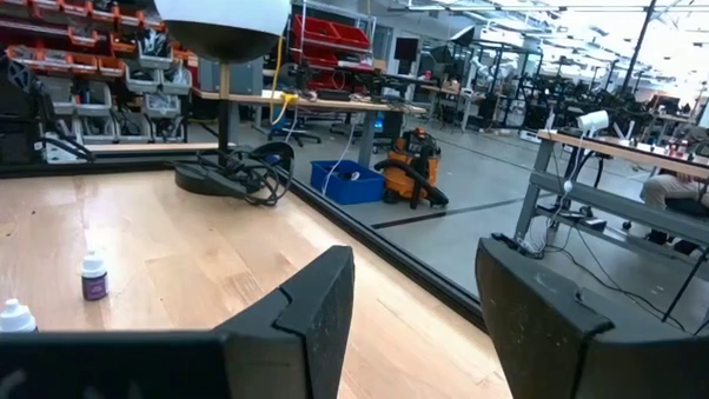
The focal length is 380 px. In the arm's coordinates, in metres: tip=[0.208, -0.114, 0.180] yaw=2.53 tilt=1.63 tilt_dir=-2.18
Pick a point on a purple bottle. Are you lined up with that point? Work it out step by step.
Purple bottle: pixel (95, 274)
Spot straight below the gripper: below the image
Error right in the image ~ -0.240 m
Error up in the image ~ 0.197 m
Image right, in the arm's axes = (cos(yaw), sin(yaw)) = (cos(2.53), sin(2.53)) = (-0.819, 0.574)
Image up, in the arm's axes = (-sin(yaw), cos(yaw)) = (-0.574, -0.819)
Move = error right * image right + error up * image up = -0.240 * (-0.819, 0.574) + 0.197 * (-0.574, -0.819) = (0.083, -0.299) m
Target = tip + move = (0.208, -0.114) + (0.083, -0.299) = (0.291, -0.413) m
Distance to move = sqrt(0.083**2 + (-0.299)**2) = 0.310 m
Lined up (within 0.02 m)? 0.310 >= 0.02, so no
